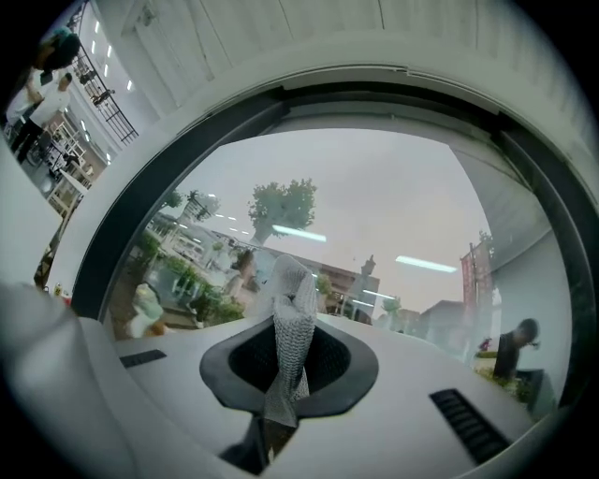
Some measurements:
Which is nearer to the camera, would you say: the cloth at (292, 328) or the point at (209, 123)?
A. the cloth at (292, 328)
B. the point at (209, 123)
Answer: A
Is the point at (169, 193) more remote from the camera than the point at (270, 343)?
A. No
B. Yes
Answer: B
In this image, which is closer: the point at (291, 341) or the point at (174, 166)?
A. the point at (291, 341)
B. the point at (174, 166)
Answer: A
